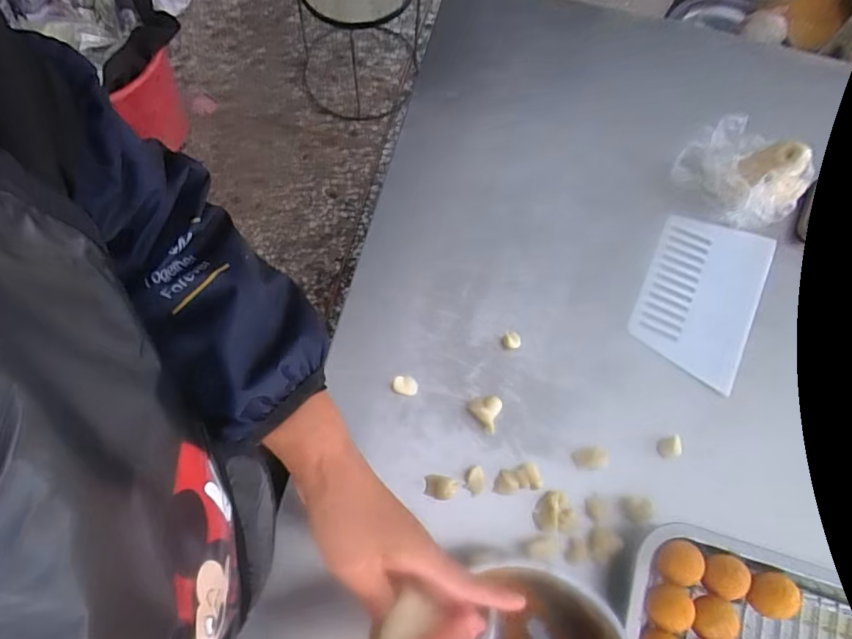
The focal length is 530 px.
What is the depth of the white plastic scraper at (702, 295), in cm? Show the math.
Opposite edges: (746, 231), (700, 383)
Physical size ≈ 16.8 cm
Size in the image = √((746 - 700)² + (383 - 231)²) = 159 px
Depth = focal length × physical size / size in the image = 530 × 16.8 / 159 = 56.0 cm
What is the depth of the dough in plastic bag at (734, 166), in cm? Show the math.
Opposite edges: (687, 142), (796, 208)
Physical size ≈ 13.8 cm
Size in the image = √((796 - 687)² + (208 - 142)²) = 127 px
Depth = focal length × physical size / size in the image = 530 × 13.8 / 127 = 57.6 cm
